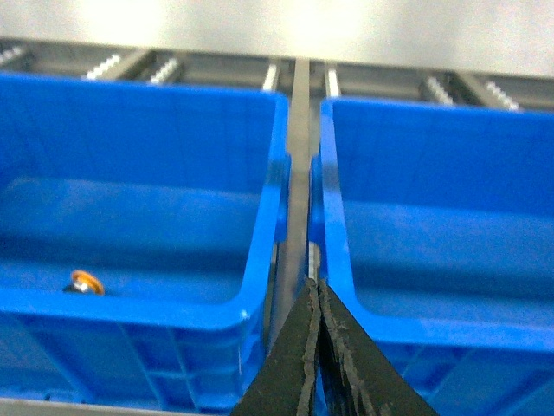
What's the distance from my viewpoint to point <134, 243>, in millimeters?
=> 452 mm
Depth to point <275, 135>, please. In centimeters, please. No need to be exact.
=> 36 cm
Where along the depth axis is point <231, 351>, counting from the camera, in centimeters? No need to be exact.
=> 22 cm
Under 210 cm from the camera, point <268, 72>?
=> yes
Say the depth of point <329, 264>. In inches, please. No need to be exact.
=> 9 in
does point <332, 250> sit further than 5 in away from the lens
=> yes
